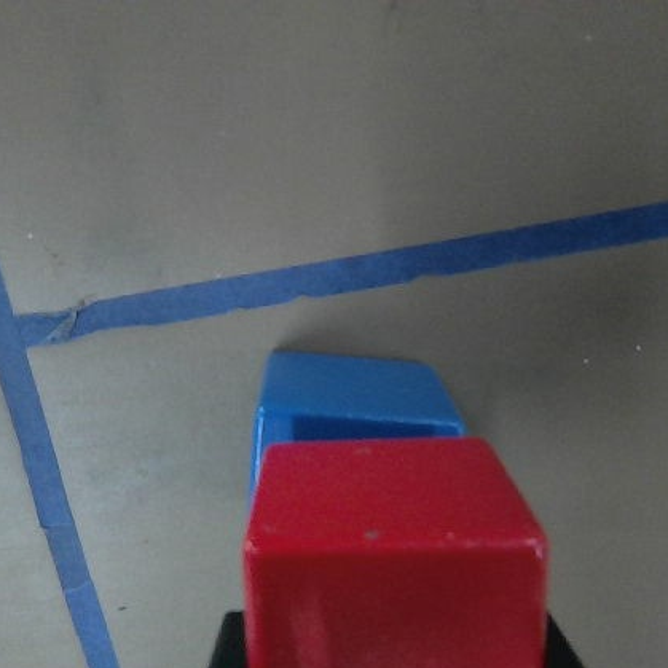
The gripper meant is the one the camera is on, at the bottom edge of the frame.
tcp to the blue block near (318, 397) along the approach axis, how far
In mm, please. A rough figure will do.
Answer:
approx. 25 millimetres
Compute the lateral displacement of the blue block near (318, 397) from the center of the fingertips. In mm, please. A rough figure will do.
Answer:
left by 15 millimetres
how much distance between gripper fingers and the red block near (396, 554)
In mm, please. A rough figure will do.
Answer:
approx. 48 millimetres
